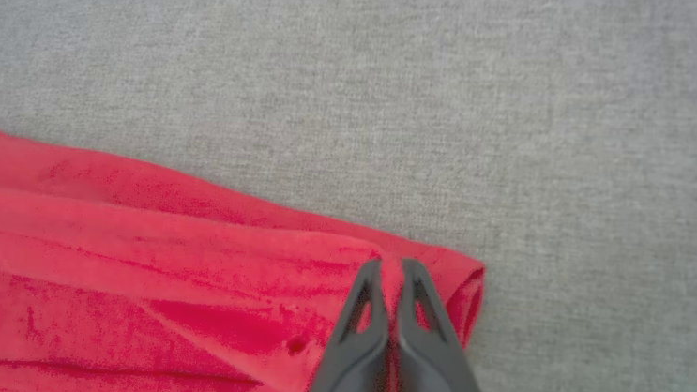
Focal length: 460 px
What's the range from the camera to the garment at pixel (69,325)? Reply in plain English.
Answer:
189 mm, roughly.
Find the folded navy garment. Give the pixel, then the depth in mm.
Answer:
I don't see the folded navy garment anywhere in the frame.
